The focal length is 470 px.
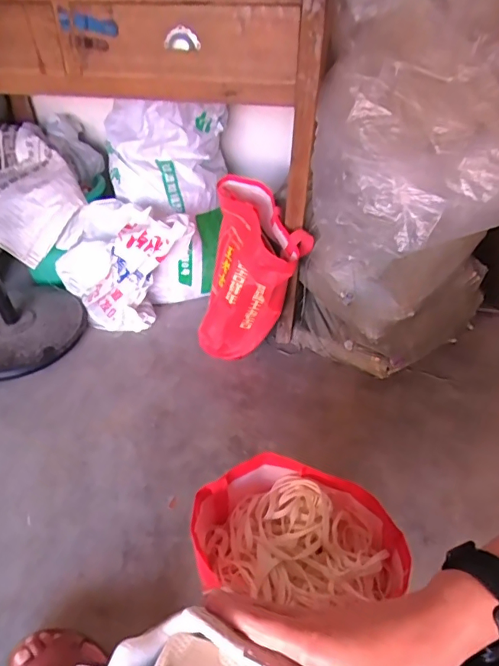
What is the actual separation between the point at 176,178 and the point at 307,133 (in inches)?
16.92

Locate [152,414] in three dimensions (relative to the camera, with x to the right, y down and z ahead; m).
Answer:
(-0.241, 0.203, 1.183)

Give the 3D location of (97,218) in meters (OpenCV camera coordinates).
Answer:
(-0.427, -0.322, 1.334)

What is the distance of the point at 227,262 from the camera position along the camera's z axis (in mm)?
1325

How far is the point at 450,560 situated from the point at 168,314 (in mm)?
1274

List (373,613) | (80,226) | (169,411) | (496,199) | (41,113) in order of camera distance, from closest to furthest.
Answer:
(373,613)
(496,199)
(169,411)
(80,226)
(41,113)

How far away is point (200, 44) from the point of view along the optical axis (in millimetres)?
900

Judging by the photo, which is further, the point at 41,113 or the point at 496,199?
the point at 41,113

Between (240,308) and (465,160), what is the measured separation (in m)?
0.61

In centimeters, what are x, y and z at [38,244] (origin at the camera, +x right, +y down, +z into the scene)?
(-59.3, -24.8, 133.0)

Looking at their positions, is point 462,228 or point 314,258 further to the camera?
point 314,258

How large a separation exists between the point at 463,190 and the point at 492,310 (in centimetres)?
55.5

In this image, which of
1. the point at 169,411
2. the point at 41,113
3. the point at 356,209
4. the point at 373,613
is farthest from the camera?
the point at 41,113

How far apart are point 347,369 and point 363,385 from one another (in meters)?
0.06

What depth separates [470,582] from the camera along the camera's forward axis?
303 millimetres

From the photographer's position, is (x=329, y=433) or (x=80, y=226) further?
(x=80, y=226)

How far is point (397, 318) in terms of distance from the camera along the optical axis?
110.0 centimetres

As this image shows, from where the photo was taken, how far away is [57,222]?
1325 mm

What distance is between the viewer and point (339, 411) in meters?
1.18

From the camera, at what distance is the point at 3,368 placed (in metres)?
1.22

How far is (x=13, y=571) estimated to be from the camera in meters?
0.87

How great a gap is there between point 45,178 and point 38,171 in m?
0.09

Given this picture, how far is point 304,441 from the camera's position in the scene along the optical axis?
1.11 meters
